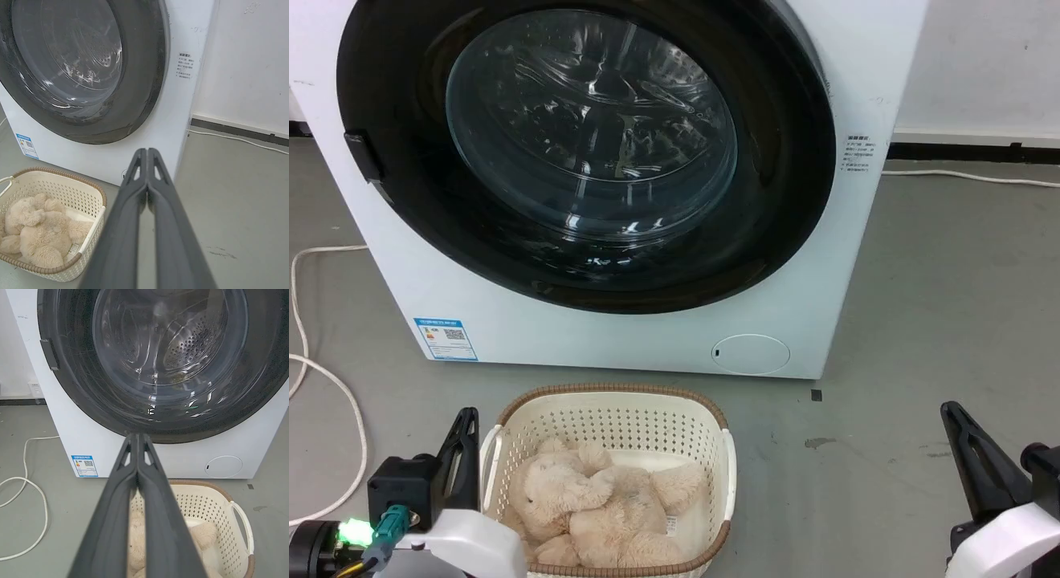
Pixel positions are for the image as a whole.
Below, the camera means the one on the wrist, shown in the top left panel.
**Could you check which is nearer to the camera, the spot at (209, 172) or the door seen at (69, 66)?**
door seen at (69, 66)

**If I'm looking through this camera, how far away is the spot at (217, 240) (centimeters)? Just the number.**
60.3

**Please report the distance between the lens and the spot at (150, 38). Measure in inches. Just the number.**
13.3

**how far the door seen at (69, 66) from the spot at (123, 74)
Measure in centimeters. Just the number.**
21.1

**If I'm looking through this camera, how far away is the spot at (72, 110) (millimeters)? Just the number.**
525

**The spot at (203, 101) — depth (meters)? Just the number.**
0.970

